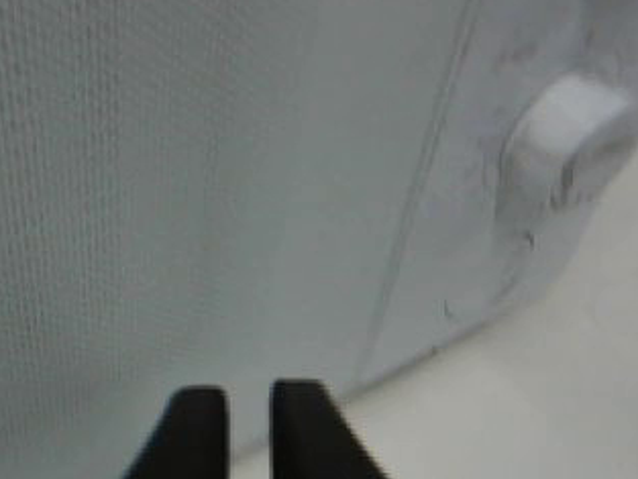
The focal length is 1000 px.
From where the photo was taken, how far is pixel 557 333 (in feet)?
1.200

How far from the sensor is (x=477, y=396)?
1.104 feet

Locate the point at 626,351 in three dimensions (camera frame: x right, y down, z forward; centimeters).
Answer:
(10.8, 4.0, 36.4)

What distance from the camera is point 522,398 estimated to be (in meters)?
0.340

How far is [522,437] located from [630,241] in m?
0.117

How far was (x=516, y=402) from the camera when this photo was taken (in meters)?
0.338

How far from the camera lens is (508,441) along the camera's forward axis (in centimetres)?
32.5

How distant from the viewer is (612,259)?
1.312 feet

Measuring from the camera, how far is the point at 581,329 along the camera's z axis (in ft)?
1.213

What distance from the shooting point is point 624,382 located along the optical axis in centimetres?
35.2

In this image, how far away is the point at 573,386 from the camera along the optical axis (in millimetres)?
348

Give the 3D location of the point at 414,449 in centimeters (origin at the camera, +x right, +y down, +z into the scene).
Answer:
(3.0, 6.6, 31.6)

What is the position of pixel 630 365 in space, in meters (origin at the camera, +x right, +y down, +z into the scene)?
(0.108, 0.044, 0.358)
